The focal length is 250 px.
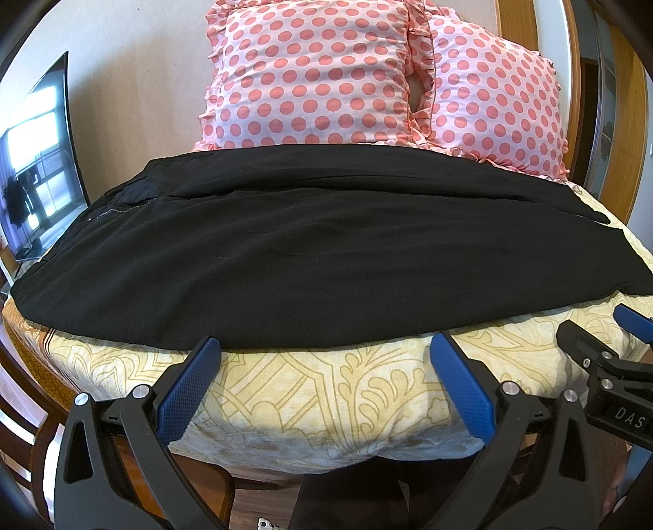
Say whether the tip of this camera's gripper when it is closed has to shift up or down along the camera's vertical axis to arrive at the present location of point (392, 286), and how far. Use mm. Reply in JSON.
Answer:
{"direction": "up", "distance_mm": 23}

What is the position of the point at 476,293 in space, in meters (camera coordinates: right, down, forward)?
(0.093, 0.017, 0.136)

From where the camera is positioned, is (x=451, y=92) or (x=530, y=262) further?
(x=451, y=92)

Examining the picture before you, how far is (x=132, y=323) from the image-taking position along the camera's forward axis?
0.118 meters

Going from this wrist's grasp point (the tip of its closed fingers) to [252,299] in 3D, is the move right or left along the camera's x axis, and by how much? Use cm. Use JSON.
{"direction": "left", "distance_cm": 4.2}

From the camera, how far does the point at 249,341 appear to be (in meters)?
0.118

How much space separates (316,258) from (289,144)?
32.3 centimetres

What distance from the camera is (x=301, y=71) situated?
371 millimetres

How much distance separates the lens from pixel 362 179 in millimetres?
257

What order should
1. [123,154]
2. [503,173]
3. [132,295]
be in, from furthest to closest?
[123,154] → [503,173] → [132,295]

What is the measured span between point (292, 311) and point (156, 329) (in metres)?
0.082

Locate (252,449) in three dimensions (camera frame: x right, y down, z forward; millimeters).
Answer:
(-37, 92, 97)

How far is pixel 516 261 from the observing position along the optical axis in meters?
0.159

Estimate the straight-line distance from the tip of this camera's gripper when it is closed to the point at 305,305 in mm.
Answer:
18

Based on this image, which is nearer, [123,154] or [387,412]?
[387,412]

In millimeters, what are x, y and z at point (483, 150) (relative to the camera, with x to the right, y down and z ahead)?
(324, -237, 404)

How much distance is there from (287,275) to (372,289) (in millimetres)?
52

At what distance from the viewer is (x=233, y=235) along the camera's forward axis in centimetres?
18.4

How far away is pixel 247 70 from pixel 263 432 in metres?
0.558

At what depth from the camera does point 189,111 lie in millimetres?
497

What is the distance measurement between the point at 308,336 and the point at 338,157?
27.1 centimetres

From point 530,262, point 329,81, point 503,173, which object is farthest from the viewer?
point 329,81

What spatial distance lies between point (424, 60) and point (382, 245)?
1.752ft

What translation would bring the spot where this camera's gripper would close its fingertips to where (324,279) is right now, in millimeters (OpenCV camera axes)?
(-1, -26, 22)

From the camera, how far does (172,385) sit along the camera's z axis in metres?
0.069

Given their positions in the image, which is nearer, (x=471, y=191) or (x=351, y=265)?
(x=351, y=265)

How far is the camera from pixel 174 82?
1.448 feet
